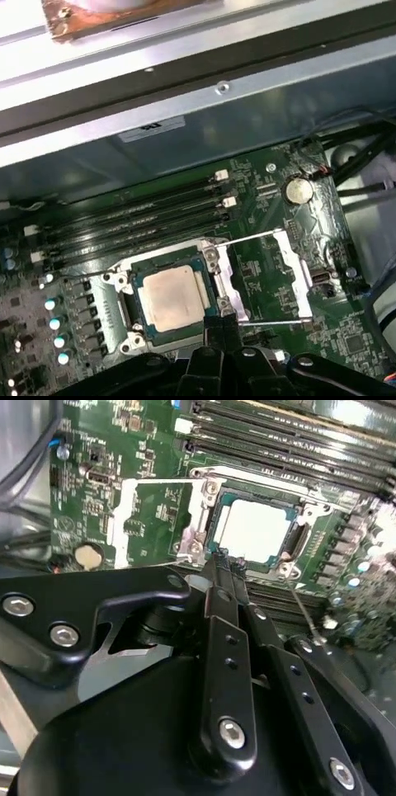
### i need the depth for the cpu cover at (296, 271)
[m] Just the number.
0.204

### The point at (321, 114) is how far from the camera in m? Just the number.
0.204

### The point at (309, 64) nearer to the lens than the point at (272, 298)? Yes or no?
yes

### How far does the camera sit from the point at (98, 213) in m? Just the number.
0.256

### What's the distance to the point at (111, 134) from the camera position in m? Just the number.
0.109

### What's the distance from my viewpoint to the point at (88, 61) in m? Just the number.
0.289

### Estimate how far from the lens the point at (157, 44) is. [m] Just the number.
0.289

